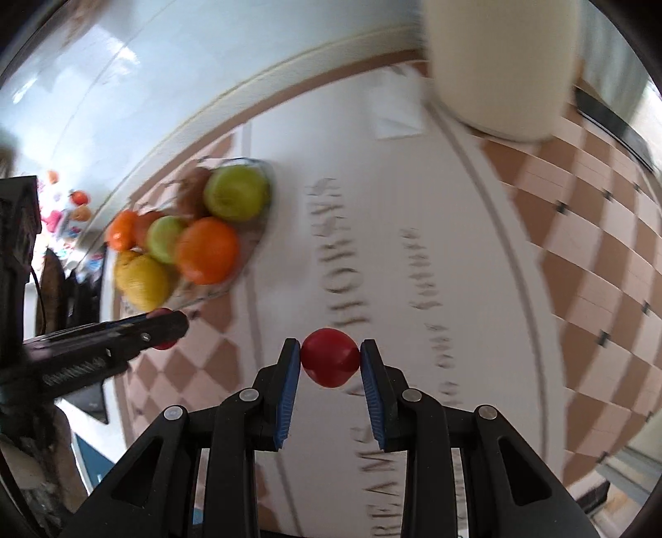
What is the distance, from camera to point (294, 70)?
0.266 metres

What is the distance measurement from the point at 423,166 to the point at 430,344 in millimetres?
145

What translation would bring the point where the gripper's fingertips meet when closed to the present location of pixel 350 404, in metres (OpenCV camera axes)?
(0.014, 0.053, 0.041)

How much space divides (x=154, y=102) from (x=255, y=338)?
37.8cm

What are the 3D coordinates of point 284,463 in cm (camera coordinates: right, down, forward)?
(-3.8, 15.4, 17.3)

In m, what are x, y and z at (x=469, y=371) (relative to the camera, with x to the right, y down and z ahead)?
(0.096, 0.062, 0.148)

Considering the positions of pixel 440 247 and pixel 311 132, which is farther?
pixel 311 132

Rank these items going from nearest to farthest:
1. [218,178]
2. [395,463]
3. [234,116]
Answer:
[395,463] < [218,178] < [234,116]

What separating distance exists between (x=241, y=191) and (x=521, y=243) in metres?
0.218

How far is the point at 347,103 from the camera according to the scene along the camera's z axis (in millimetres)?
238

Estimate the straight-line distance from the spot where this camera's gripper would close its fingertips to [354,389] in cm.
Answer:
6.2

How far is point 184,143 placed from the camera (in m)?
0.334

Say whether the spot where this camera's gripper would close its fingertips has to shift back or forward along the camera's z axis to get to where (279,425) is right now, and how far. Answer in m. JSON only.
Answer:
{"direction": "back", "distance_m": 0.063}

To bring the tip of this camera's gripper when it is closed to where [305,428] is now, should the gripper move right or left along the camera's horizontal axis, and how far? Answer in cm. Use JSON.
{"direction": "left", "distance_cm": 2.0}

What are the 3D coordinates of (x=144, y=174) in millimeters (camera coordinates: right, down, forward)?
(-349, -203, 358)

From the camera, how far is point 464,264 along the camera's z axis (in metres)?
0.166

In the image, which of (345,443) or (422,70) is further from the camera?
(422,70)

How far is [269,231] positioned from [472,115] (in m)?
0.225

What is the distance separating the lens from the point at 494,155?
17.2 centimetres

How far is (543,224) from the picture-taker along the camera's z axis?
5.81 inches

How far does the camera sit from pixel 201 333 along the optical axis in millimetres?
229

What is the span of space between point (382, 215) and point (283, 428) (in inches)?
6.66

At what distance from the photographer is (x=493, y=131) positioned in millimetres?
171

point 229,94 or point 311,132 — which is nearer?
point 311,132

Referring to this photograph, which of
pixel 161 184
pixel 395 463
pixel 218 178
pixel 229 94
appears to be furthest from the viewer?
pixel 161 184

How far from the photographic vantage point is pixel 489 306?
0.503ft
